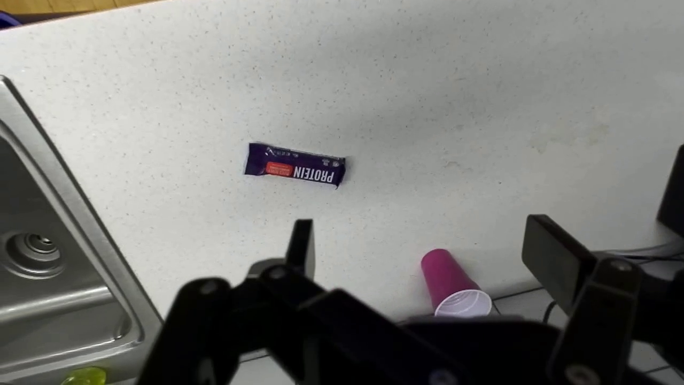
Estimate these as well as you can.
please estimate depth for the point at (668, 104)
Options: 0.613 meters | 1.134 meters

0.613 meters

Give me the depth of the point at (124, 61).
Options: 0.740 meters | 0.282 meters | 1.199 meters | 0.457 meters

0.457 meters

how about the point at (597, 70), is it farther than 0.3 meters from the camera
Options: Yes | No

Yes

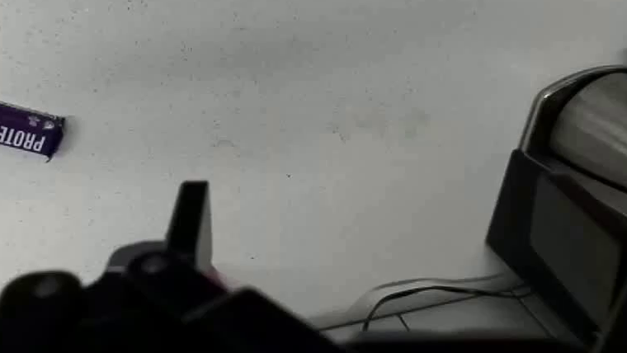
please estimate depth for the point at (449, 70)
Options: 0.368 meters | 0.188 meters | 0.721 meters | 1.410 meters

0.721 meters

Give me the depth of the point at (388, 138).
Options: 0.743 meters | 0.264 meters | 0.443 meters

0.743 meters

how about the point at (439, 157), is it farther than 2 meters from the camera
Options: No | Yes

No

